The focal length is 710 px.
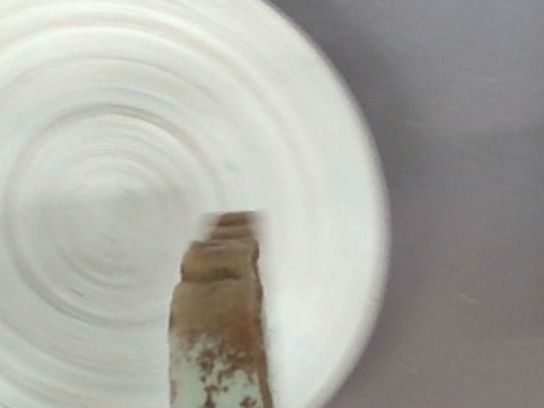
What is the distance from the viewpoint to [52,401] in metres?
0.427

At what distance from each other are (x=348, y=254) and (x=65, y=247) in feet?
0.537

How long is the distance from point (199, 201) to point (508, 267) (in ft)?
0.598

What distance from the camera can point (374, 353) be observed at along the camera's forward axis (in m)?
0.434

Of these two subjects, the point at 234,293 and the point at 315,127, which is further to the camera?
the point at 315,127

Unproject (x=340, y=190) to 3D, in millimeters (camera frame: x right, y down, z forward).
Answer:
(36, -7, 372)

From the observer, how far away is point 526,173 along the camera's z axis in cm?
39.5

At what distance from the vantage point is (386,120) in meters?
0.395

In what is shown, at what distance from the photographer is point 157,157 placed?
395 millimetres

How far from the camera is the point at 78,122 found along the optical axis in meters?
0.391

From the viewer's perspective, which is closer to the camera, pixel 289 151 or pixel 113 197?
pixel 289 151

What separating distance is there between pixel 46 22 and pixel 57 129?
59 millimetres

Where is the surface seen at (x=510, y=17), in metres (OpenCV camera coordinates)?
(0.126, -0.099, 0.373)

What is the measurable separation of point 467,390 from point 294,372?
114 mm

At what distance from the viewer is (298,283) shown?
0.395 meters

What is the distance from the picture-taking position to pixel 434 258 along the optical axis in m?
0.414

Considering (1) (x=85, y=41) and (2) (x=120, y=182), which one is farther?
(2) (x=120, y=182)
